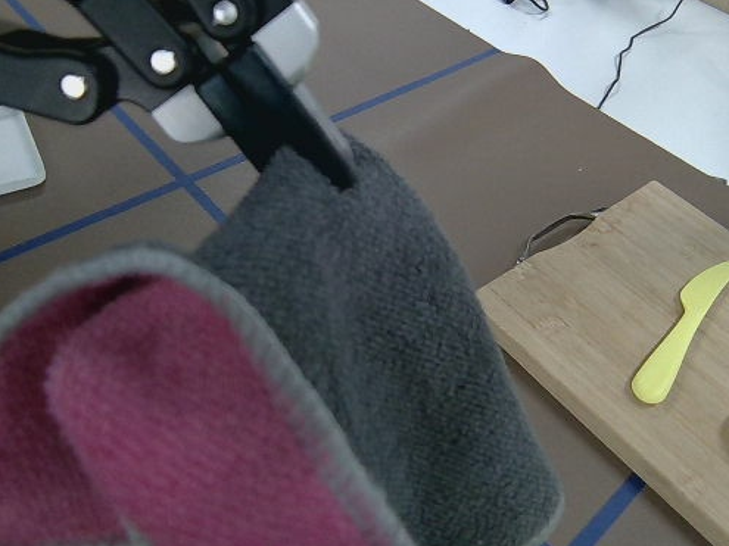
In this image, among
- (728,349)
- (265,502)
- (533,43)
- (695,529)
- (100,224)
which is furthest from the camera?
(533,43)

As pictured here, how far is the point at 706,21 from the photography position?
1095 mm

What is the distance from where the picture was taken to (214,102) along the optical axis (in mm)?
176

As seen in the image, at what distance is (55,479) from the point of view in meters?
0.13

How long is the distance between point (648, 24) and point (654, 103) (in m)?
0.24

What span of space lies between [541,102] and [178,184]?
375mm

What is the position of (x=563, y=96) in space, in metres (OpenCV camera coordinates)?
(0.208, -0.185, 0.705)

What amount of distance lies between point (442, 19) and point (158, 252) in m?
0.75

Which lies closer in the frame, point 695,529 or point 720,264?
point 695,529

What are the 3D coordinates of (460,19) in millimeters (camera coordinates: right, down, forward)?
(145, -385, 1022)

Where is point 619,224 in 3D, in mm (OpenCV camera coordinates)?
(209, -40, 555)

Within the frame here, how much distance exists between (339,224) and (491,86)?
0.59 metres

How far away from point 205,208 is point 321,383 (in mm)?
424

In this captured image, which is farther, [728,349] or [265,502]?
[728,349]

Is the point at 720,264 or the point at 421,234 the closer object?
the point at 421,234

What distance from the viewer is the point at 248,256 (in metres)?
0.15

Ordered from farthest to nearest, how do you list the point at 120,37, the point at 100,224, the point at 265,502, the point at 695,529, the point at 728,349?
the point at 100,224 → the point at 728,349 → the point at 695,529 → the point at 120,37 → the point at 265,502

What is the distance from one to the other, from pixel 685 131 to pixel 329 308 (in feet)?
2.81

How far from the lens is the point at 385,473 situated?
175 millimetres

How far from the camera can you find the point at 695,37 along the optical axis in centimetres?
105.3

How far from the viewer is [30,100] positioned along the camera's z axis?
173mm

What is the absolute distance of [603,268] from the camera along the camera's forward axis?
519mm

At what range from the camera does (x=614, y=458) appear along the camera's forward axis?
0.43 m
